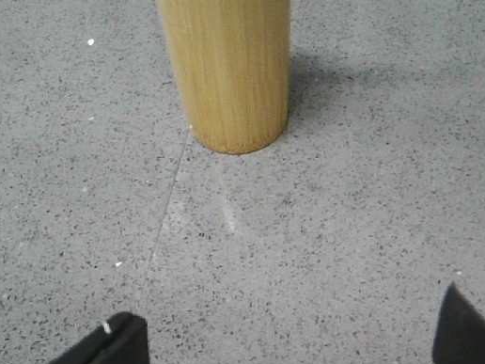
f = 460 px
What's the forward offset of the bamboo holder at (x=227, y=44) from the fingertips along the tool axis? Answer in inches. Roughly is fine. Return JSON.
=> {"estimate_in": 7}
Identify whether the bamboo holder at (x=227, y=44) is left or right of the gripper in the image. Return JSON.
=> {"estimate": "left"}
